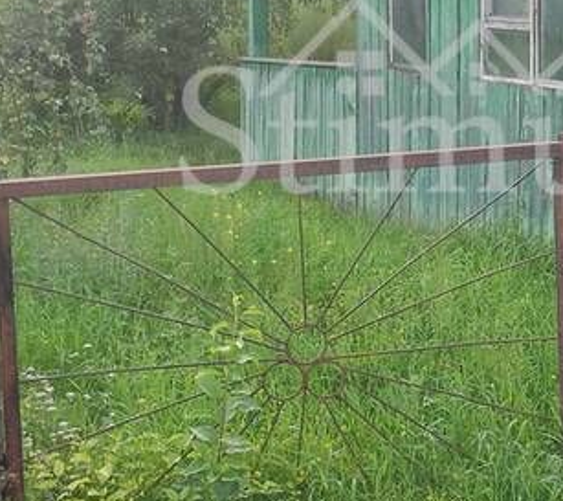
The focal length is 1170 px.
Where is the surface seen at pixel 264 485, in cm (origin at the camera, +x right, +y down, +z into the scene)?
(-5, 78, 407)

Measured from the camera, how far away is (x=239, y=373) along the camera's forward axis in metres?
5.40

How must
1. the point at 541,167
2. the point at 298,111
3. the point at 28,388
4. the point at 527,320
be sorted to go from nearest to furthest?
the point at 28,388 → the point at 527,320 → the point at 541,167 → the point at 298,111

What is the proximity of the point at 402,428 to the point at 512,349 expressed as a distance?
44.2 inches

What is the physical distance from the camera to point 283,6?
17540mm

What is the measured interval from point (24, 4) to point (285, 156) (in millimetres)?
3470

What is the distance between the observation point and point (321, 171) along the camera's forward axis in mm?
4048

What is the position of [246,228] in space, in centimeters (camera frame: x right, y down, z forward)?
(-23, -16, 820)

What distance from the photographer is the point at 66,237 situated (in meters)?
7.97

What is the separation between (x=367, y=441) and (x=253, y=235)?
12.1ft

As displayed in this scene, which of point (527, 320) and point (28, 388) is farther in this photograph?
point (527, 320)

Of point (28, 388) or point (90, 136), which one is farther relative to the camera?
point (90, 136)

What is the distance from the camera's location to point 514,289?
22.4 ft

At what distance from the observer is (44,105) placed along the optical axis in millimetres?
12167

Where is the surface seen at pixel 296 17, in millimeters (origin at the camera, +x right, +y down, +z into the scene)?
(211, -3518, 17581)

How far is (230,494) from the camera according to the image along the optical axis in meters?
3.95

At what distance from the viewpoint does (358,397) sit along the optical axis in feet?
16.4

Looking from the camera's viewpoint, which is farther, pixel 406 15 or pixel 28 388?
pixel 406 15

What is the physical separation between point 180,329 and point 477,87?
3.75m

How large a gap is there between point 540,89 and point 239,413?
4.65 m

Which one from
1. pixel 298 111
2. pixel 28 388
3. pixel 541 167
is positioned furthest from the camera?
pixel 298 111

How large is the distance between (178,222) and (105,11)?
8099 millimetres

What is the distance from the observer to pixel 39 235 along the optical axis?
8.06 meters
